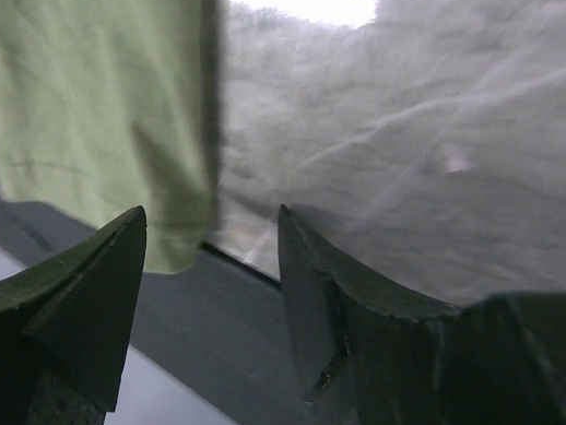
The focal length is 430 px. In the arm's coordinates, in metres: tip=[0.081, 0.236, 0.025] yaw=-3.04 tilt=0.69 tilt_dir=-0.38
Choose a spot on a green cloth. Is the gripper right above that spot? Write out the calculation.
Green cloth: at (46, 20)
Where the gripper would land: (236, 197)
Offset right in the picture ≈ -0.095 m
Offset up in the picture ≈ 0.051 m
Picture right, in the arm's axes = (cos(yaw), sin(yaw)) = (cos(-3.04), sin(-3.04)) = (-0.995, -0.101)
Picture up, in the arm's axes = (-sin(yaw), cos(yaw)) = (0.101, -0.995)
Move = offset right × picture right + offset up × picture up = -0.095 × (-0.995, -0.101) + 0.051 × (0.101, -0.995) = (0.100, -0.041) m
Goal = tip + move = (0.081, 0.236) + (0.100, -0.041) = (0.181, 0.195) m
Length of the move = √(0.100² + (-0.041)²) = 0.108 m
Lined up (within 0.02 m)? 0.108 ≥ 0.02, so no
